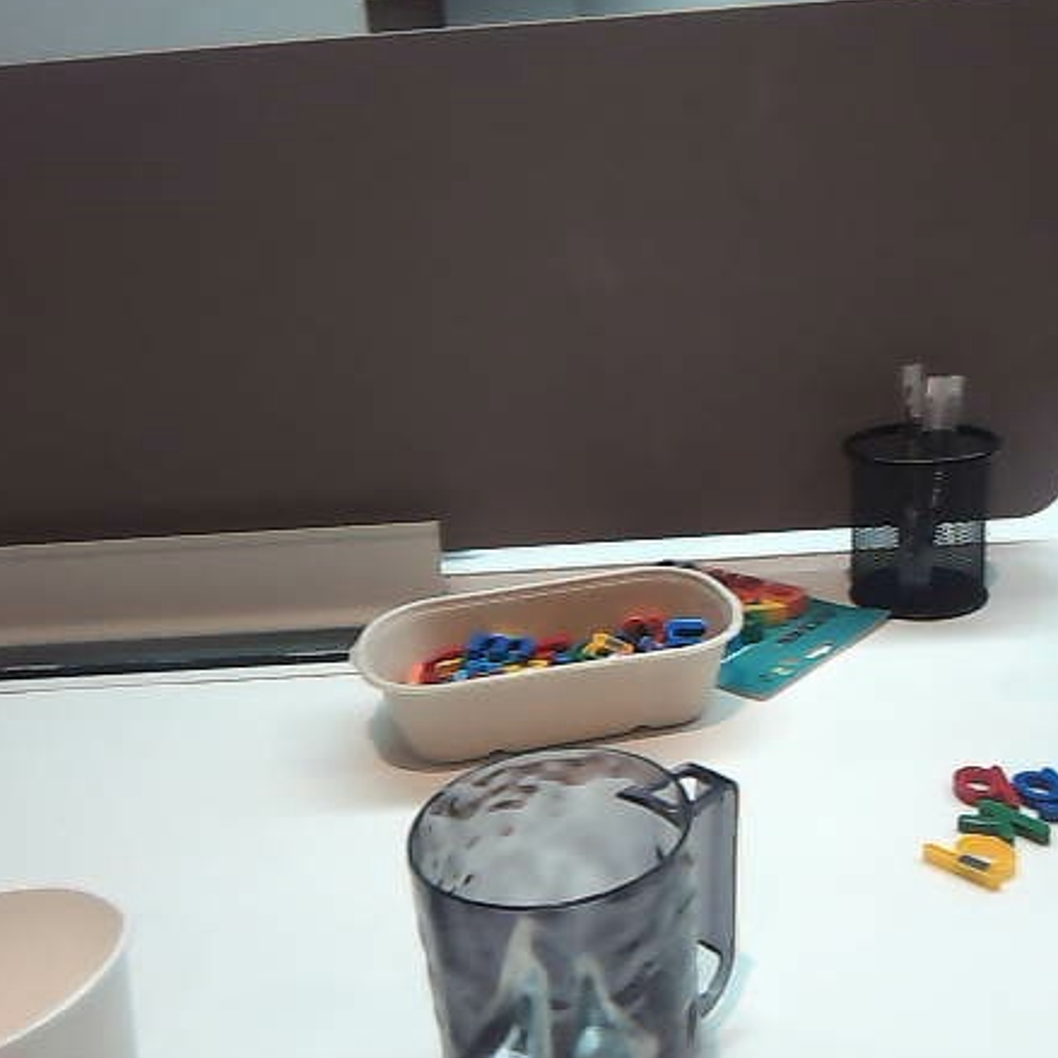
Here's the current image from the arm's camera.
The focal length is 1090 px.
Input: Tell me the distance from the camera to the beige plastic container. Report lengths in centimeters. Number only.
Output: 50.0
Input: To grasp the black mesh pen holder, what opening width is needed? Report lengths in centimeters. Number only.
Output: 7.8
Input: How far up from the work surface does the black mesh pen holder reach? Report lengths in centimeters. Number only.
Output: 9.2
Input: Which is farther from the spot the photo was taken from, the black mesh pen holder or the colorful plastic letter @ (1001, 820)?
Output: black mesh pen holder
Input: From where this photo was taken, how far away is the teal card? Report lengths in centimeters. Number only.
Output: 58.6
